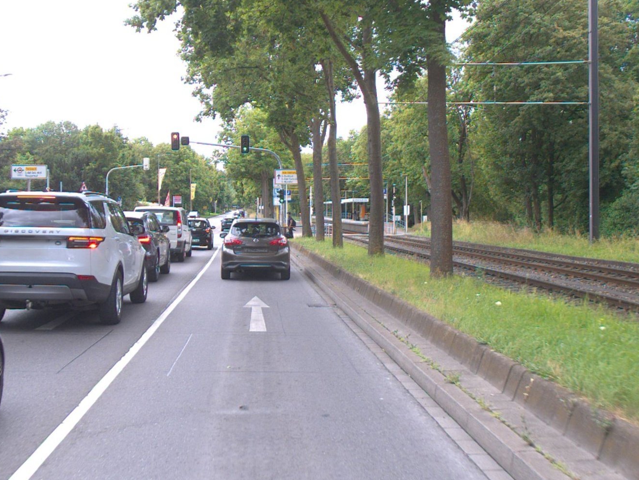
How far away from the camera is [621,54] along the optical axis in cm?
4448

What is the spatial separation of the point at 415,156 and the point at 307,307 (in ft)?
173

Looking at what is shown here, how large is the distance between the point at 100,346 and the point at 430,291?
4.80 m

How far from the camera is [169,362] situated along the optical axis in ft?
27.4

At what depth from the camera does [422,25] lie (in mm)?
12708

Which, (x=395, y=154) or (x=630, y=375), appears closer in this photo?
(x=630, y=375)

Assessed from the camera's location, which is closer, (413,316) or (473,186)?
(413,316)

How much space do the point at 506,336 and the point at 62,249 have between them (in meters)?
5.98

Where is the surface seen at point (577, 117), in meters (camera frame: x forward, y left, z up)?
(41.22, -13.32, 6.03)

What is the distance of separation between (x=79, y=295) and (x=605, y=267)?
1825 cm

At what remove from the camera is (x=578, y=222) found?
3938 centimetres

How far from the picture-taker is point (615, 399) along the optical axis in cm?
492

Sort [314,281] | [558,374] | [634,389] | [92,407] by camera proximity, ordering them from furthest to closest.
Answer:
[314,281] > [92,407] > [558,374] > [634,389]

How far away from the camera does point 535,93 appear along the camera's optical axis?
1466 inches

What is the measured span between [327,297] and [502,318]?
25.7ft

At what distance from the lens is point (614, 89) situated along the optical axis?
37422 millimetres

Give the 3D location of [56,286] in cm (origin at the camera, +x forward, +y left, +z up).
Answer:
(1020, 348, -58)

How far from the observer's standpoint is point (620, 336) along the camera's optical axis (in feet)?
22.1

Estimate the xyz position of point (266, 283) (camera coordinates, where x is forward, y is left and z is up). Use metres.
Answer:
(19.03, 1.29, -1.00)

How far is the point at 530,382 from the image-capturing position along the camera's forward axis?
20.3ft

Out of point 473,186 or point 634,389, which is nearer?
point 634,389

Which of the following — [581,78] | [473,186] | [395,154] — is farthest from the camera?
[395,154]

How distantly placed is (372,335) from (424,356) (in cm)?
248
